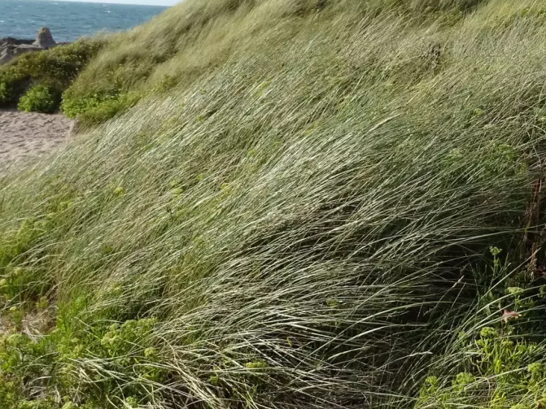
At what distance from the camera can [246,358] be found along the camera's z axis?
130 inches

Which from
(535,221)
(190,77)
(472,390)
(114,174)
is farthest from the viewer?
(190,77)

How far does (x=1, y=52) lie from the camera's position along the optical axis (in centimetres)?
2232

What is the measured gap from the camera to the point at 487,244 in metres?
3.75

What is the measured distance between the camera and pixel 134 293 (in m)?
3.83

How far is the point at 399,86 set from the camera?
547cm

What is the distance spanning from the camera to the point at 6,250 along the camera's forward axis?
15.5 ft

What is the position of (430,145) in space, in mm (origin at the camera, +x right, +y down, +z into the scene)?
(919, -347, 4116)

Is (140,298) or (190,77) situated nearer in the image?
(140,298)

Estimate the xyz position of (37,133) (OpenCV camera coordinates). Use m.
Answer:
(-3.19, -0.98, 10.68)

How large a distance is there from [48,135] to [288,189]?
23.9 ft

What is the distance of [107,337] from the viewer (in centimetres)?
342

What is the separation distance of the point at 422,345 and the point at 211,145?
234 centimetres

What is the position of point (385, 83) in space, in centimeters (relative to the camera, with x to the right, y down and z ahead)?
(84, -90, 529)

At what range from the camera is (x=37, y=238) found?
191 inches

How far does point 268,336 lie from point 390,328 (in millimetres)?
593

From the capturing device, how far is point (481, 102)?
4723 millimetres

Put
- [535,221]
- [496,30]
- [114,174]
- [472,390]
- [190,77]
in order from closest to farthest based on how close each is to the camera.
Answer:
[472,390], [535,221], [114,174], [496,30], [190,77]

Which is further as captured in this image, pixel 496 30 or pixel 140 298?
pixel 496 30

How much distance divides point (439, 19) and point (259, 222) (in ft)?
24.3

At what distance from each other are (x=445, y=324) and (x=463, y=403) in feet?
1.98

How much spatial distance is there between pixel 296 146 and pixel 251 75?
79.8 inches

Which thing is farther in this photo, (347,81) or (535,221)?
(347,81)
